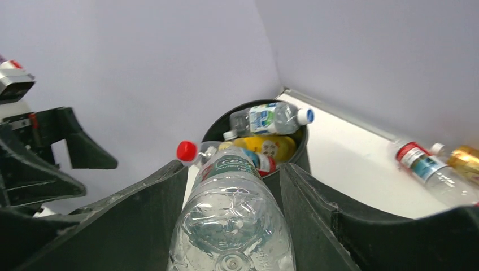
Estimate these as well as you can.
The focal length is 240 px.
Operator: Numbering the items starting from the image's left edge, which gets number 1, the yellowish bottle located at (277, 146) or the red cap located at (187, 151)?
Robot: the red cap
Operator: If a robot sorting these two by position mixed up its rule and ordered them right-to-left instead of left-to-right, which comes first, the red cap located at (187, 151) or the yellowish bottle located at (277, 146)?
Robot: the yellowish bottle
